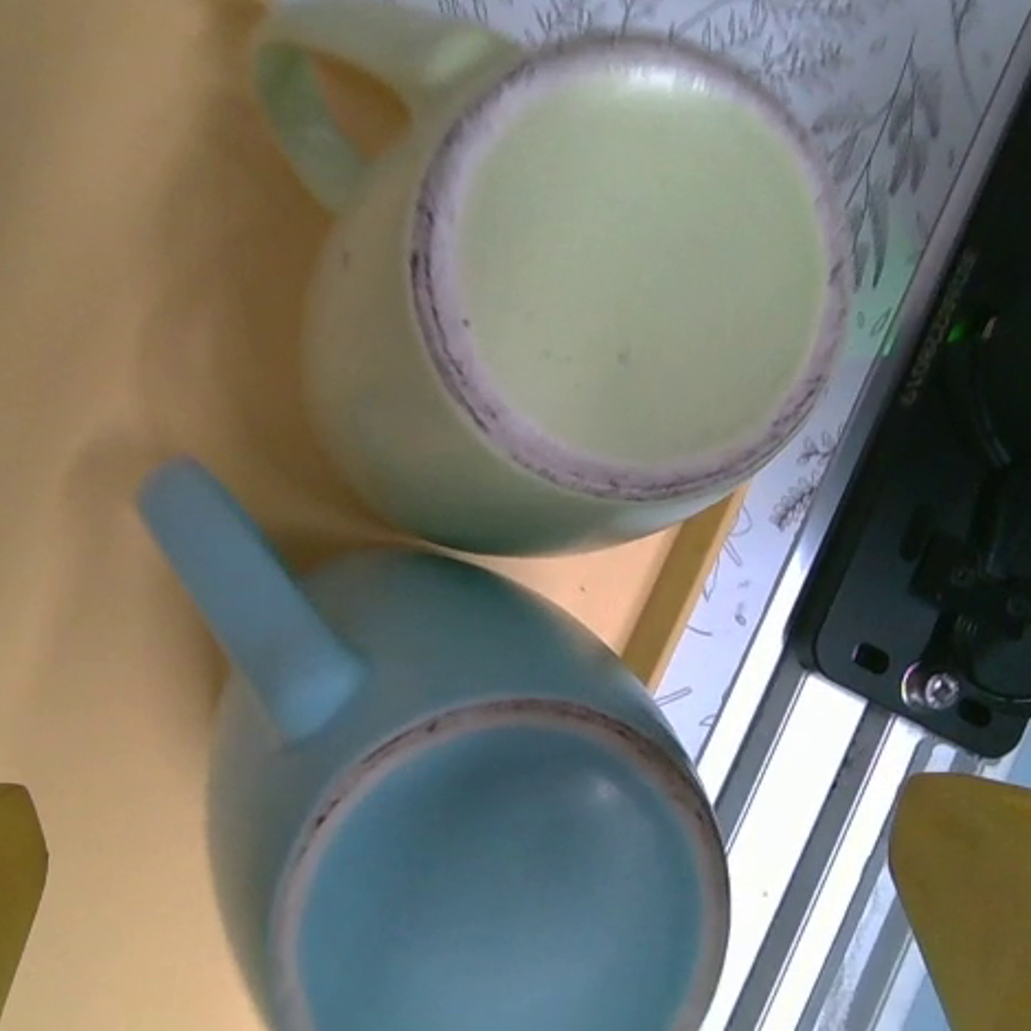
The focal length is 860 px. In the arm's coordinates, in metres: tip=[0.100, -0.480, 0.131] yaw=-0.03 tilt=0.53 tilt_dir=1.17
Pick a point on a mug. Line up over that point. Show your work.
Mug: at (575, 319)
Spot straight below the gripper: (454, 803)
Gap right in the image ≈ 0.014 m
Gap up in the image ≈ 0.056 m
Image right, in the arm's axes = (cos(yaw), sin(yaw)) = (cos(-0.03), sin(-0.03)) = (1.000, -0.030)
Image up, in the arm's axes = (-sin(yaw), cos(yaw)) = (0.030, 1.000)
Move = gap right × image right + gap up × image up = 0.014 × (1.000, -0.030) + 0.056 × (0.030, 1.000) = (0.016, 0.056) m
Goal = tip + move = (0.100, -0.480) + (0.016, 0.056) = (0.116, -0.424) m
Length of the move = √(0.016² + 0.056²) = 0.058 m
Lined up before moving (within 0.02 m)? 0.058 ≥ 0.02, so no
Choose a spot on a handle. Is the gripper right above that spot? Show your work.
Handle: at (301, 670)
Spot straight below the gripper: (454, 803)
Gap right in the image ≈ -0.017 m
Gap up in the image ≈ 0.013 m
Image right, in the arm's axes = (cos(yaw), sin(yaw)) = (cos(-0.03), sin(-0.03)) = (1.000, -0.030)
Image up, in the arm's axes = (-sin(yaw), cos(yaw)) = (0.030, 1.000)
Move = gap right × image right + gap up × image up = -0.017 × (1.000, -0.030) + 0.013 × (0.030, 1.000) = (-0.017, 0.014) m
Goal = tip + move = (0.100, -0.480) + (-0.017, 0.014) = (0.083, -0.466) m
Length of the move = √((-0.017)² + 0.014²) = 0.022 m
Lined up (within 0.02 m)? 0.022 ≥ 0.02, so no
